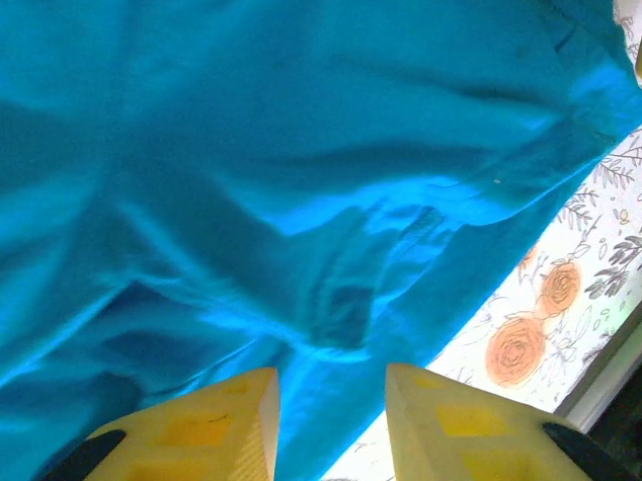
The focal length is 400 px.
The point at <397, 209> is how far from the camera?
about 14.3 centimeters

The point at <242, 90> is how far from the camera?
about 12.2 centimeters

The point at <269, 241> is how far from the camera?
about 12.9 centimeters

